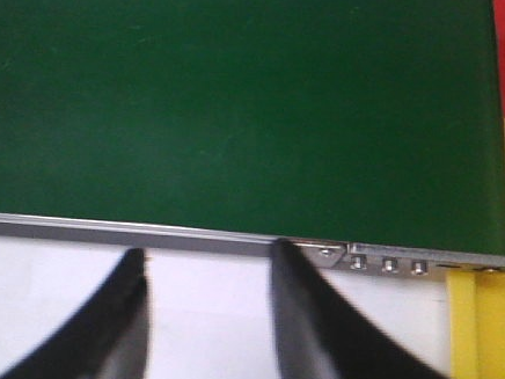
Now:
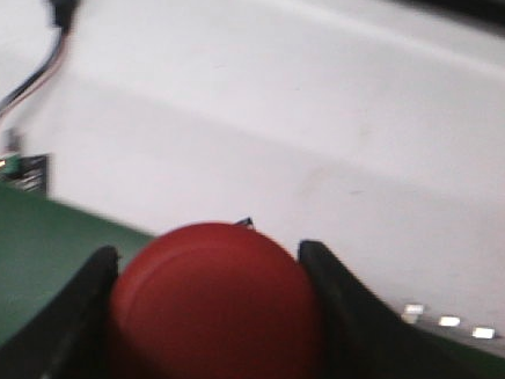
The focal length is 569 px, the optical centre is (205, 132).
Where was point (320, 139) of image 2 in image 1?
out of view
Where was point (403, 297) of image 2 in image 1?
hidden
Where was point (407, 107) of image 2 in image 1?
out of view
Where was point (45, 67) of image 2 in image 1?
out of view
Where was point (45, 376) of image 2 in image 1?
on the gripper
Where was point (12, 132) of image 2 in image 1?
out of view
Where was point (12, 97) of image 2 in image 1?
out of view
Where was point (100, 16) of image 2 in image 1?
out of view
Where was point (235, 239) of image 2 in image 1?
moved
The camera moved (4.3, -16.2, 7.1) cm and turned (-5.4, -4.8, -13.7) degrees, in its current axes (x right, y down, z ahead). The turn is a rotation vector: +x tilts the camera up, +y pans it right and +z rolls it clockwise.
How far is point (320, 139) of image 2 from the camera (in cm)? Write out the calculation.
Same point in image 1: out of view, so can't triangulate
Depth: about 31.9 cm
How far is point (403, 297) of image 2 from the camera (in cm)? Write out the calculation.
Same point in image 1: hidden, so can't triangulate
Depth: about 29.0 cm
